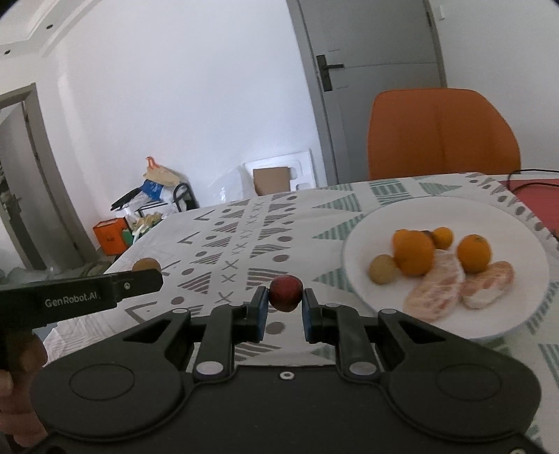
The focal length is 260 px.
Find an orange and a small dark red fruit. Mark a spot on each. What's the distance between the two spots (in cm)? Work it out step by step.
Orange: at (474, 249), depth ≈ 19.9 cm
Small dark red fruit: at (286, 289), depth ≈ 13.4 cm
Gap across the image ≈ 17.6 cm
Depth gap = 19.9 − 13.4 = 6.5 cm
Straight-line distance = √(gap across the image² + depth gap²) = √(17.6² + 6.5²) = 18.8 cm
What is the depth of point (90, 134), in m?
1.789
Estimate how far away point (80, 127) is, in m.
1.757
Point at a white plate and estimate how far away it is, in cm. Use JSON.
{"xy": [498, 322], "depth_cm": 14.0}
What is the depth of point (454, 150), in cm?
61.3
